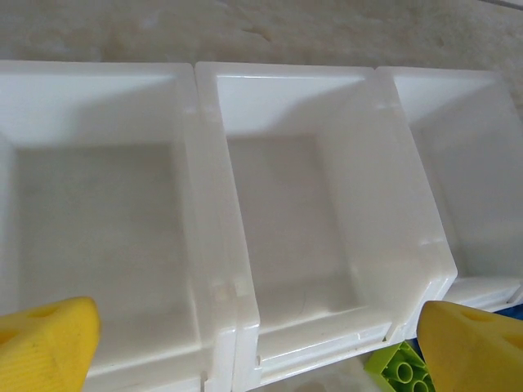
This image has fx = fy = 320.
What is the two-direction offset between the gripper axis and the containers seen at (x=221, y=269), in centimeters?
Left 1.7 cm / down 2.3 cm
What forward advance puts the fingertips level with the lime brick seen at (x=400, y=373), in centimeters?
7.8 cm
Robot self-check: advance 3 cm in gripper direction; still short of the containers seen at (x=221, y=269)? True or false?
True
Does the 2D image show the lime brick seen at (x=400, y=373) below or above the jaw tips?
Below
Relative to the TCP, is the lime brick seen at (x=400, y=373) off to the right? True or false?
True
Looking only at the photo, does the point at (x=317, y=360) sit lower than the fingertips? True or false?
True
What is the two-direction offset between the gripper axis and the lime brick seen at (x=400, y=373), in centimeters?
Right 10.0 cm / down 13.7 cm
